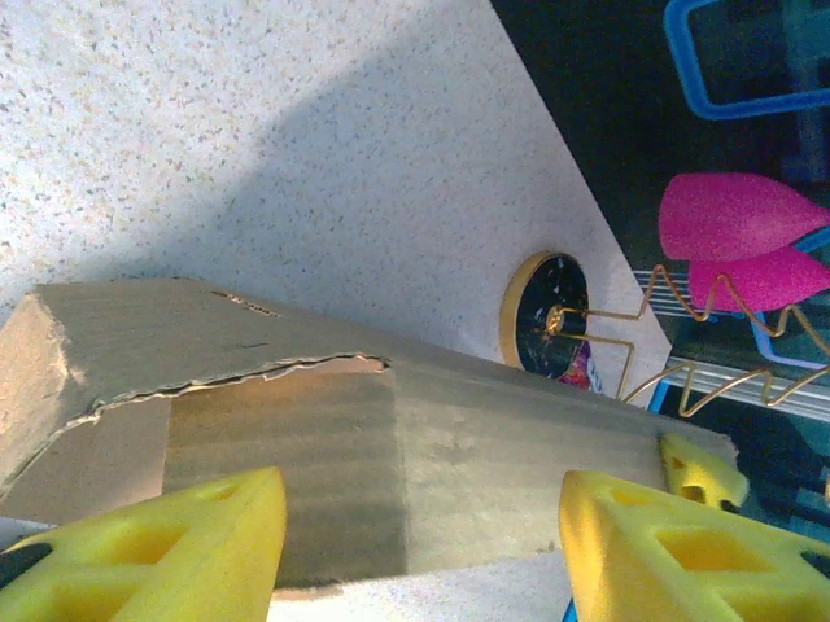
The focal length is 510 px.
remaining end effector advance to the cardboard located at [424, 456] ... 2.2 cm
